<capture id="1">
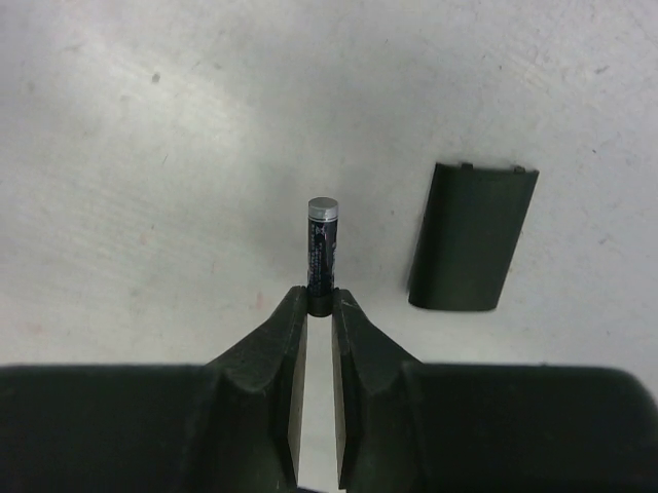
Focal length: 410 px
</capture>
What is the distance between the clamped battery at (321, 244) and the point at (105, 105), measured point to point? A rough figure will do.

My estimate is 8 cm.

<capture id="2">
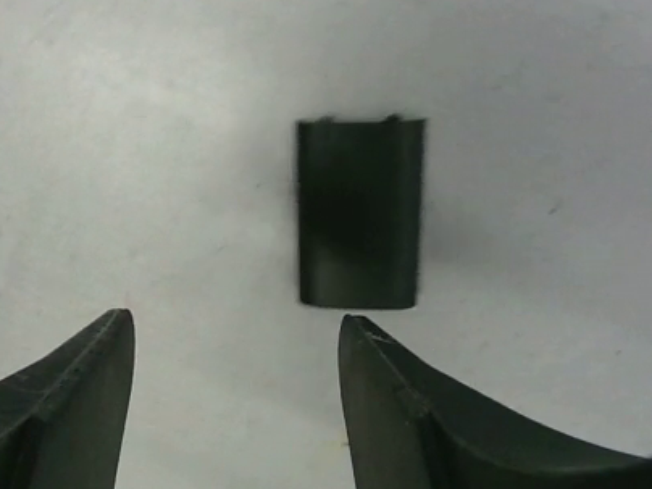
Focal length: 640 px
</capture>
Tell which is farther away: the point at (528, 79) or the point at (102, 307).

The point at (102, 307) sits farther back.

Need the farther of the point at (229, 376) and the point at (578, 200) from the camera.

The point at (229, 376), I'd say.

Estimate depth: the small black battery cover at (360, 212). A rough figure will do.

20 cm from the camera.

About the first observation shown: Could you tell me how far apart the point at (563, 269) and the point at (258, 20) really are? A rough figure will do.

Roughly 16 cm.

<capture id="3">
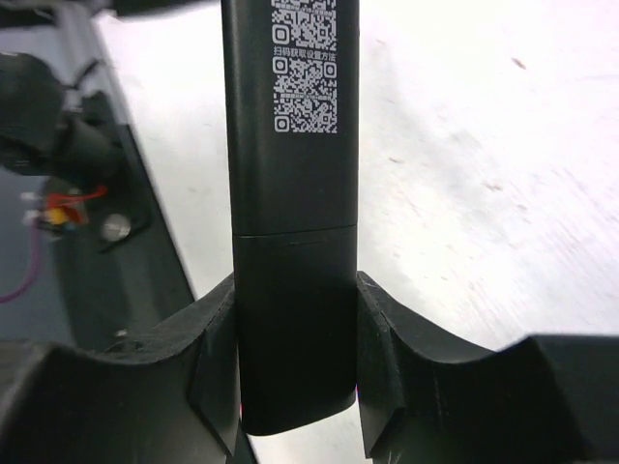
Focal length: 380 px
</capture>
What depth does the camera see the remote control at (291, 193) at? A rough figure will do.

Depth: 10 cm.

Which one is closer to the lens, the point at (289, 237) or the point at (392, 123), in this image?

The point at (289, 237) is nearer the lens.

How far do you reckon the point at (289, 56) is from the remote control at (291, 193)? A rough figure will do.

Straight line: 4 cm.

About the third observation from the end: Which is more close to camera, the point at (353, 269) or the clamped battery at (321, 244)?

The clamped battery at (321, 244) is closer.

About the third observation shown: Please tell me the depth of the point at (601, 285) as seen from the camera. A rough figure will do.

26 cm.

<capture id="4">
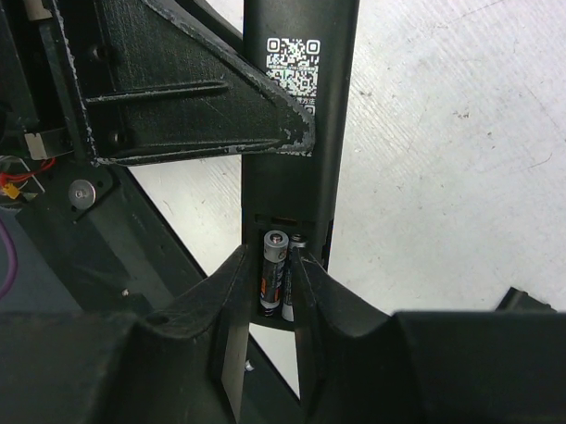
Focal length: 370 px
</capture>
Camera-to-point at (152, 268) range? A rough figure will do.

That's 36 cm.

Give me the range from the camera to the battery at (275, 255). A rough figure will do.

Looks like 15 cm.

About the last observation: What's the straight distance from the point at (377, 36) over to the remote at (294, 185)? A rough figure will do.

That's roughly 22 cm.

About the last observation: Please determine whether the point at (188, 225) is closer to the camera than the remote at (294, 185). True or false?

false

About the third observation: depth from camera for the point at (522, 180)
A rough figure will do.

29 cm, roughly.

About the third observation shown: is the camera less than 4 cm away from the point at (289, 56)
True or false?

false

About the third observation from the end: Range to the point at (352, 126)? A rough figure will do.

That's 19 cm.

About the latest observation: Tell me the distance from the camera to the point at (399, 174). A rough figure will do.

Depth: 31 cm.

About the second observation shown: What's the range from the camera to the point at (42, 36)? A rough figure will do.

I'd estimate 19 cm.

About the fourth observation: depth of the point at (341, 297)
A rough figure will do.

The point at (341, 297) sits about 9 cm away.

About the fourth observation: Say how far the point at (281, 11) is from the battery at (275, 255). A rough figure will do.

About 9 cm.

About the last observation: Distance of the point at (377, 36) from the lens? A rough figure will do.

It's roughly 30 cm from the lens.

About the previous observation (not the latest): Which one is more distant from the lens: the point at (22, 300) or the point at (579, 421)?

The point at (22, 300) is further.

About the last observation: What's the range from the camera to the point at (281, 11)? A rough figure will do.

12 cm or so.

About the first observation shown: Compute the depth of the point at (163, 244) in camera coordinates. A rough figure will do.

Close to 16 cm.

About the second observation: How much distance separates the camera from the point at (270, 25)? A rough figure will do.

About 19 cm from the camera.

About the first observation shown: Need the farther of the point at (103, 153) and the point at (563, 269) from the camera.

That would be the point at (563, 269).

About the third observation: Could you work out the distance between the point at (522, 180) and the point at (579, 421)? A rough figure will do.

~30 cm

